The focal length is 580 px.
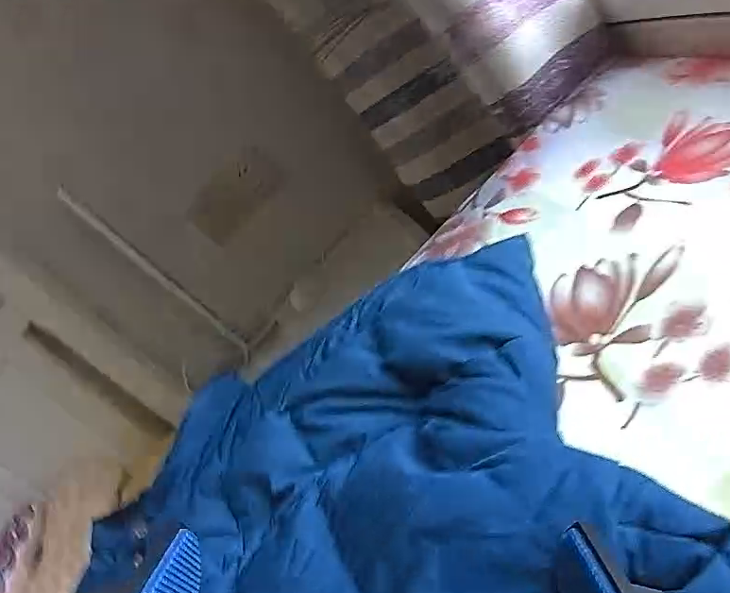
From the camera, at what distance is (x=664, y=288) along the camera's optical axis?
190 millimetres

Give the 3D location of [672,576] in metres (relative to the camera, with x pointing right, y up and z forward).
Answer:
(0.067, -0.058, 0.102)

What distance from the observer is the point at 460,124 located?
0.69 m

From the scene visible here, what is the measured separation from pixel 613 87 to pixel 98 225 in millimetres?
909

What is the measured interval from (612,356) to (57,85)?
1032 millimetres

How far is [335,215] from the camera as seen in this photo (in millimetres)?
1055

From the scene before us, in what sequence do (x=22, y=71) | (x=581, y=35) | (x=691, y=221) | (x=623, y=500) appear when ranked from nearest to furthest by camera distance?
(x=623, y=500)
(x=691, y=221)
(x=581, y=35)
(x=22, y=71)

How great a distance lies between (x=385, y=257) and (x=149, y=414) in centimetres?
58.8

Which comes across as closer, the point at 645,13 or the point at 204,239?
the point at 645,13

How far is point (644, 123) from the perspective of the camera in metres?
0.28

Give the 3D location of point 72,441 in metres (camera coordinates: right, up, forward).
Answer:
(-0.614, -0.282, 1.081)

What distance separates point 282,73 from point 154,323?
0.51 metres

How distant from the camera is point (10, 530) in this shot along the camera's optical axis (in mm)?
947

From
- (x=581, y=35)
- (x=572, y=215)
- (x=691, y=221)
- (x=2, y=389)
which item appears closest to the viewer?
(x=691, y=221)

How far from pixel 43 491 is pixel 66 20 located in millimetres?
955

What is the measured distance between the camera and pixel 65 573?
80.7cm

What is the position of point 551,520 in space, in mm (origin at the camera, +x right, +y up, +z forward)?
(44, -52, 125)

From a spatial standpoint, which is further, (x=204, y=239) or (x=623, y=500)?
(x=204, y=239)

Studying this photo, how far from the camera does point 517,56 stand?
1.088ft

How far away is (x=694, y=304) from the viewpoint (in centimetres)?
17.4

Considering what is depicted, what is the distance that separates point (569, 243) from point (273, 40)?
836 mm

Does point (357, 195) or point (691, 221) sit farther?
point (357, 195)

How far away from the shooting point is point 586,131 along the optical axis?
1.034ft
